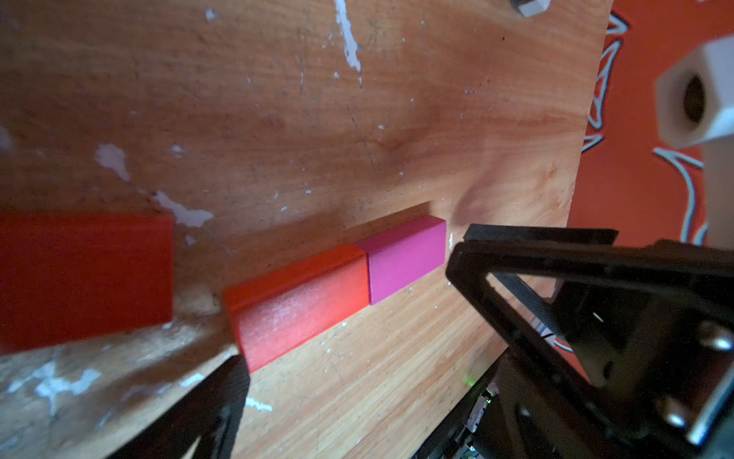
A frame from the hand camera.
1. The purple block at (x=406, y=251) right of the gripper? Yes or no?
yes
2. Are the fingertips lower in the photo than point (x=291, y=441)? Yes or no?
no
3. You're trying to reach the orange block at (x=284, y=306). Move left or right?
left
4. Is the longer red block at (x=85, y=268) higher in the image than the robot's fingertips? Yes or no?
yes
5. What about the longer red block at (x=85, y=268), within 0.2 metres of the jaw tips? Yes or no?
yes
